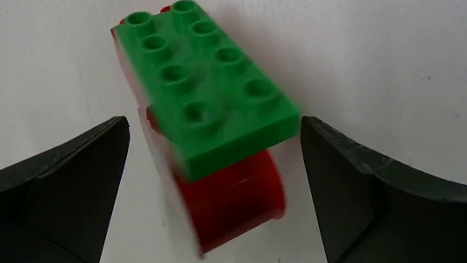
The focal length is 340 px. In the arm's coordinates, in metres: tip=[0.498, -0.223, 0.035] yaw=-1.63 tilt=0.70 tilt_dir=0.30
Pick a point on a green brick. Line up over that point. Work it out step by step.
Green brick: at (220, 110)
Spot straight below the gripper: (220, 116)
Gap right in the image ≈ 0.019 m
Gap up in the image ≈ 0.022 m
Image right, in the arm's axes = (cos(yaw), sin(yaw)) = (cos(-1.63), sin(-1.63)) = (-0.059, -0.998)
Image up, in the arm's axes = (-sin(yaw), cos(yaw)) = (0.998, -0.059)
Move = gap right * image right + gap up * image up = 0.019 * (-0.059, -0.998) + 0.022 * (0.998, -0.059) = (0.021, -0.020) m
Target = tip + move = (0.498, -0.223) + (0.021, -0.020) = (0.519, -0.243) m
Distance to move = sqrt(0.021^2 + (-0.020)^2) = 0.029 m
Lined up before the move (within 0.02 m)? 0.029 >= 0.02, so no
